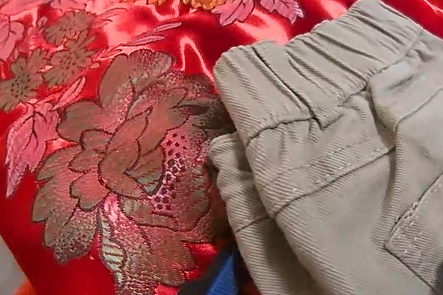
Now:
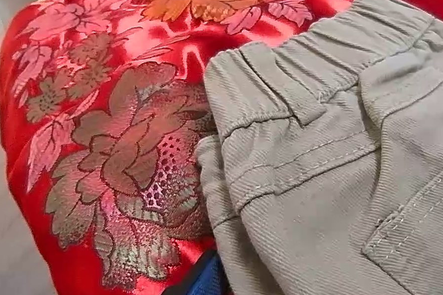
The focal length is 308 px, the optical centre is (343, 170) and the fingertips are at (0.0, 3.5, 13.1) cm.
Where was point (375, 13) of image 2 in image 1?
[373, 20]
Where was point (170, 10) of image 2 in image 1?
out of view
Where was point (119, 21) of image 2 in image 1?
out of view
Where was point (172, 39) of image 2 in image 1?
[163, 25]
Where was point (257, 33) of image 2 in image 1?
[249, 26]
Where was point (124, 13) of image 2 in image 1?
out of view
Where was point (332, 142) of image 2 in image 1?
[352, 144]
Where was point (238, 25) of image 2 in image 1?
[231, 16]
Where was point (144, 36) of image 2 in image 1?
[130, 19]
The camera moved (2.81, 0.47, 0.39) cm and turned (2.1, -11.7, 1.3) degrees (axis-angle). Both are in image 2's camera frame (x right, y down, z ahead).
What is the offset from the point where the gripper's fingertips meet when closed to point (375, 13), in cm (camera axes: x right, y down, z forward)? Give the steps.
Match in image 1: (373, 20)
Lens distortion: large, but it mostly cancels out here
Corrected for the turn = (373, 20) rotated by (-2.1, 11.7, -1.3) degrees = (434, 27)
Parallax in x = 434 - 375 = 59 px
Pixels from centre = 434 - 343 = 91 px
Depth = (focal length × move right - pixels from centre × move ahead) / parallax = (308 × 2.81 - 91 × 0.39) / 59 = (865.48 - 35.49) / 59 = 829.99 / 59 = 14.1 cm
Right of the camera ≈ 1.6 cm
Down from the camera ≈ -8.0 cm
Offset = (right, down, depth) - fingertips = (1.6, -8.0, 14.1) - (0.0, 3.5, 13.1) = (1.6, -11.5, 1.0) cm
Would closing now pinch that exact spot? no
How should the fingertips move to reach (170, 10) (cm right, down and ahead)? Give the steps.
Match in image 1: out of view, so can't triangulate
Estimated depth ≈ 15.2 cm
Right of the camera ≈ -10.9 cm
Down from the camera ≈ -10.1 cm
Offset = (right, down, depth) - fingertips = (-10.9, -10.1, 15.2) - (0.0, 3.5, 13.1) = (-10.9, -13.6, 2.1) cm
Would closing now pinch that exact spot? no
